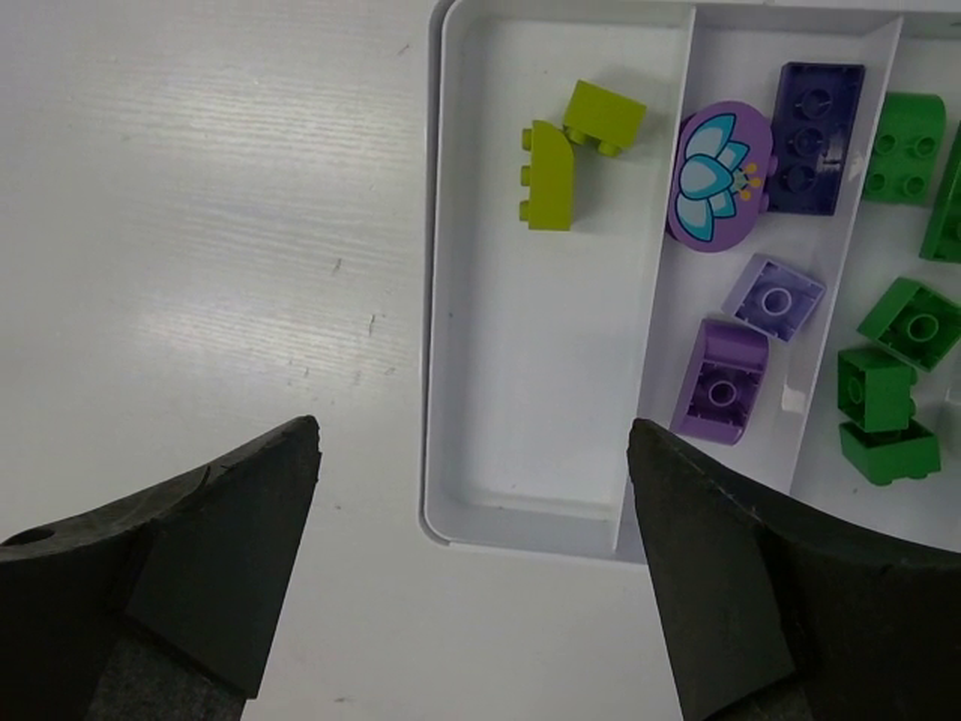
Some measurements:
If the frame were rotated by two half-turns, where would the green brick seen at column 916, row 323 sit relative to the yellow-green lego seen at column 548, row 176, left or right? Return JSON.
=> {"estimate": "right"}
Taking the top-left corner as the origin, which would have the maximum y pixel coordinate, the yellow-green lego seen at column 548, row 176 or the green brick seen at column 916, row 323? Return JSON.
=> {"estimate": "the green brick"}
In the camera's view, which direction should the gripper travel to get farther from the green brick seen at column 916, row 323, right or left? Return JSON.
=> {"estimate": "left"}
